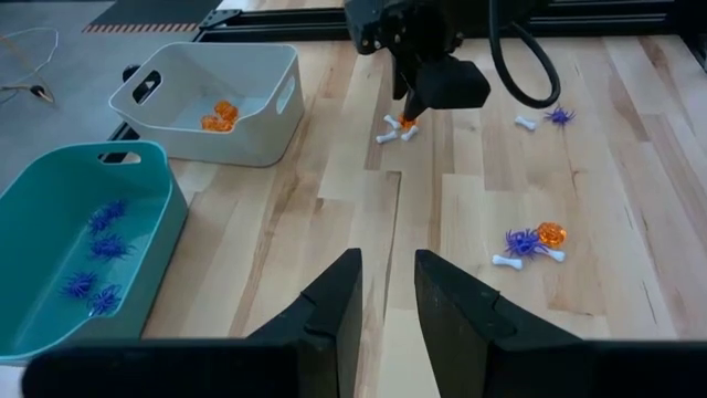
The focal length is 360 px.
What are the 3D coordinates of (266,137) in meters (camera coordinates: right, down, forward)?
(-0.098, -0.070, 0.390)

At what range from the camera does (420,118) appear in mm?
445

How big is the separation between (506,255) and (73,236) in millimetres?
442

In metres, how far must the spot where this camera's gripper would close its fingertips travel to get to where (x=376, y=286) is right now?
0.216

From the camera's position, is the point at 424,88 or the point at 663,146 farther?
the point at 663,146

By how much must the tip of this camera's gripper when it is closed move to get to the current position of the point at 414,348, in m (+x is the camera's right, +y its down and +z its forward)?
(0.036, 0.097, 0.173)

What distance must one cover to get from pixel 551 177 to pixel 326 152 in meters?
0.248

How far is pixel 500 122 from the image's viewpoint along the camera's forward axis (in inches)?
16.81

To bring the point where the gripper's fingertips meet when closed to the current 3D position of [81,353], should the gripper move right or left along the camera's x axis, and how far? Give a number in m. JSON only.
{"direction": "left", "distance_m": 0.037}

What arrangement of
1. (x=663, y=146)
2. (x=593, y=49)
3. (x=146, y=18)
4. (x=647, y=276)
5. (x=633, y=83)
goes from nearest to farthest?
(x=647, y=276) → (x=663, y=146) → (x=633, y=83) → (x=593, y=49) → (x=146, y=18)

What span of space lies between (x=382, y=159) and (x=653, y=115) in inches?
12.44

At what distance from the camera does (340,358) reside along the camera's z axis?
0.064 metres

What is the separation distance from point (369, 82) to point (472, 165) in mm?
202

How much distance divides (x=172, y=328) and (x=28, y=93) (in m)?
2.815

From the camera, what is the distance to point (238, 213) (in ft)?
1.261

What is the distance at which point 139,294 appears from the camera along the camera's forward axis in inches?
11.83

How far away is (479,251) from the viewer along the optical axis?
327mm

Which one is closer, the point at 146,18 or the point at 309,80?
the point at 309,80

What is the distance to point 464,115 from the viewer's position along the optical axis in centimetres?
44.1

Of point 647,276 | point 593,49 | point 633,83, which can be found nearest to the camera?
point 647,276

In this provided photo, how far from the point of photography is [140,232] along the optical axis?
14.89 inches

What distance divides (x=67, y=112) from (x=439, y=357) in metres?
2.667

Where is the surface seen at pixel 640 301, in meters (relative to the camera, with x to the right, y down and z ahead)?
(0.229, 0.080, 0.285)

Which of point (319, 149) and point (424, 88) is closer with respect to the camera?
point (424, 88)

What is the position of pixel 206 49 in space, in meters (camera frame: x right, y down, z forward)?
(-0.196, -0.199, 0.462)

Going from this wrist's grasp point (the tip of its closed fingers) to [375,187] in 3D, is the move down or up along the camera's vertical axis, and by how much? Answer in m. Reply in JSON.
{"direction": "up", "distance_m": 0.035}

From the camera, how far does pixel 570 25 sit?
0.509 m
